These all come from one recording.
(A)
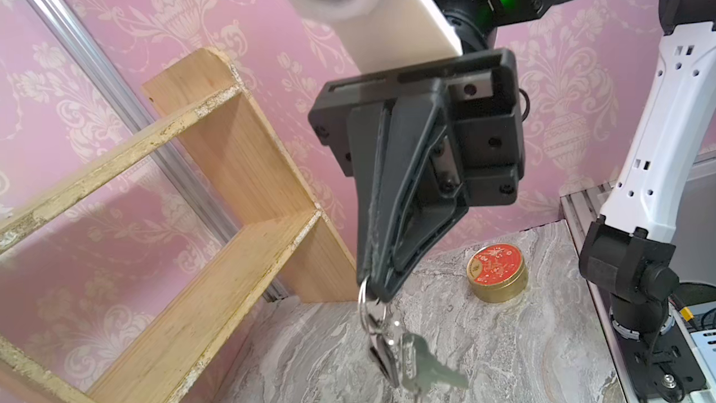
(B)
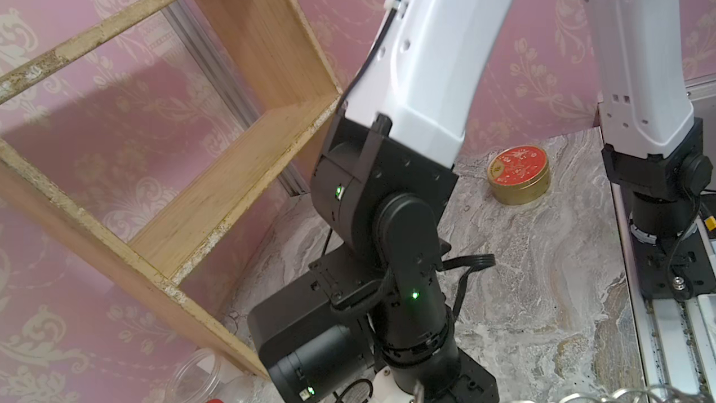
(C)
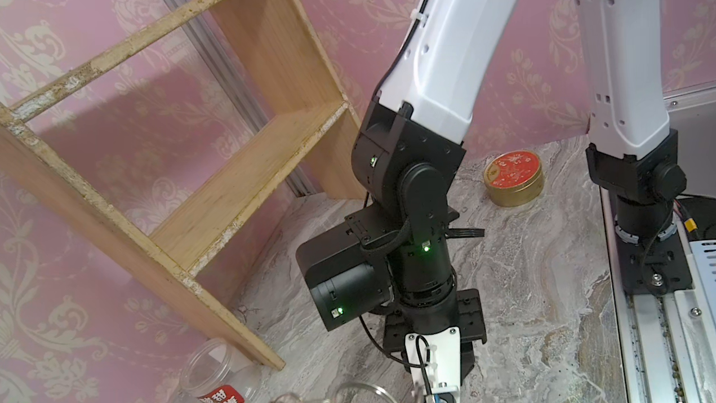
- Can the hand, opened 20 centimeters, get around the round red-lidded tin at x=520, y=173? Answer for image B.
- Yes
